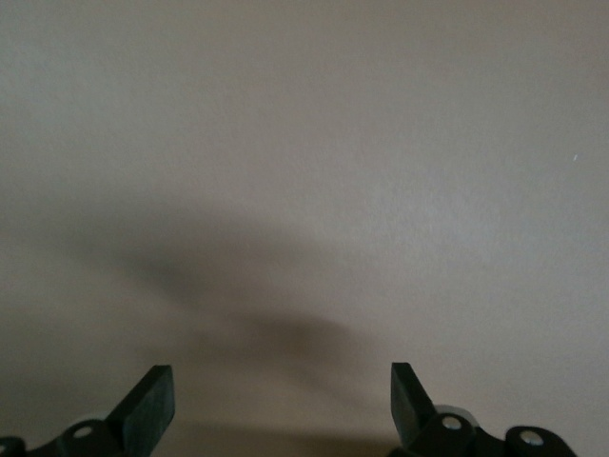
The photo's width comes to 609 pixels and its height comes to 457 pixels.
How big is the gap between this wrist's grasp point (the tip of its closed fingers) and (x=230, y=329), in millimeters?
69

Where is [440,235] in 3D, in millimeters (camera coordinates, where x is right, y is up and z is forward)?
(79, -2, 221)

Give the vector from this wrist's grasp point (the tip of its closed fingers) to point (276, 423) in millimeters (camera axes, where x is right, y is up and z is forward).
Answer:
(-9, -54, 60)

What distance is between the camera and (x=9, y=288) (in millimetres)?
222

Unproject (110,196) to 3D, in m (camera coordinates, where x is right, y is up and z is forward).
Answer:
(-0.118, 0.022, 0.220)

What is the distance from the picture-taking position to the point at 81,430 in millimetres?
103

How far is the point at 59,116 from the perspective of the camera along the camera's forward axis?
219 millimetres

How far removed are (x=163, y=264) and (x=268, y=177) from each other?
0.270 ft

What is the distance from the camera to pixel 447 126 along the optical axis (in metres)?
0.218

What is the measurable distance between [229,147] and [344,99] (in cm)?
7.4

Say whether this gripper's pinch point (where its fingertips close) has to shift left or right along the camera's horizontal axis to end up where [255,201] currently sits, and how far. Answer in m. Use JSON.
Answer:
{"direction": "left", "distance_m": 0.021}

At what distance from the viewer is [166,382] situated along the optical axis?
145mm

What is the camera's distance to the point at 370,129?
219 millimetres

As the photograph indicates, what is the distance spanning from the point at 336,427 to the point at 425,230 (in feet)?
0.431

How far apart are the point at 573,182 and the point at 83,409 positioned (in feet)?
1.077

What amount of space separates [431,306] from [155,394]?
158 mm

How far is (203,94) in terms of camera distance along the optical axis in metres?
0.218

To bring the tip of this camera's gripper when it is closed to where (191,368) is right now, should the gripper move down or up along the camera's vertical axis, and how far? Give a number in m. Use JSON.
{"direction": "down", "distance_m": 0.021}

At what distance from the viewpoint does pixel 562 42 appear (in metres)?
0.217

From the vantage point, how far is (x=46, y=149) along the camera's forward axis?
0.219 meters

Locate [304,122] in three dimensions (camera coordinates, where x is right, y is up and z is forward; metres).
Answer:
(-0.002, 0.065, 0.219)

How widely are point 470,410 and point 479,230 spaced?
110 millimetres
